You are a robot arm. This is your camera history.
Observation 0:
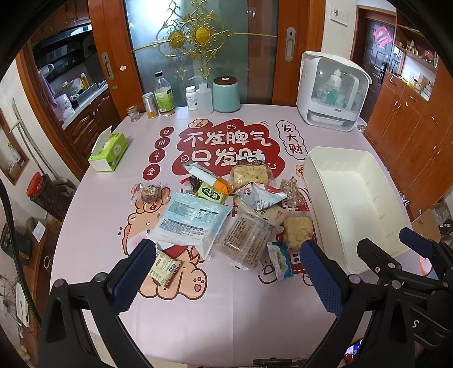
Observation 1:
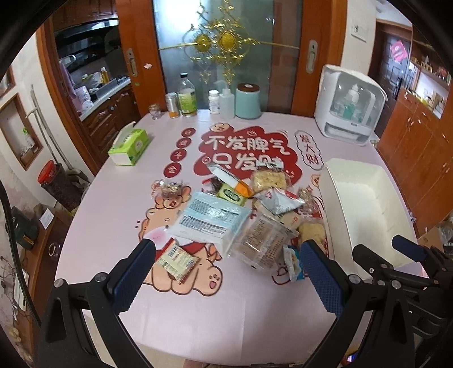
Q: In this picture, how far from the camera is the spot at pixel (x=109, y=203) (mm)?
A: About 425 mm.
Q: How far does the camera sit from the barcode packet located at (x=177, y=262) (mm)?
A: 317 mm.
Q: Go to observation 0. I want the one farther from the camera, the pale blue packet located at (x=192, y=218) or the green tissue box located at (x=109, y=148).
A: The farther one is the green tissue box.
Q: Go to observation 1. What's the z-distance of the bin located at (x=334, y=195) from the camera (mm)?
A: Depth: 339 mm.
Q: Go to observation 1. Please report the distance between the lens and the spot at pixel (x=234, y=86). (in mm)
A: Estimated at 663 mm.
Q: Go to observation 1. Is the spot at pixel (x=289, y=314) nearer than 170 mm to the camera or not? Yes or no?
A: No.
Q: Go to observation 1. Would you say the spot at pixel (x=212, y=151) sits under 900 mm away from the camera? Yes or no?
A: Yes.
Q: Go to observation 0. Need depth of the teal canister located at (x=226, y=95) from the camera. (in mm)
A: 578 mm, roughly.
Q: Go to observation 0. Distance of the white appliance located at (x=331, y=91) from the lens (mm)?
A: Looks like 467 mm.
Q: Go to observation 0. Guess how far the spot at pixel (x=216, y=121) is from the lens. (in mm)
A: Looks like 609 mm.
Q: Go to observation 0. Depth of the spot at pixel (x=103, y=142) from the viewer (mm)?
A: Close to 453 mm.
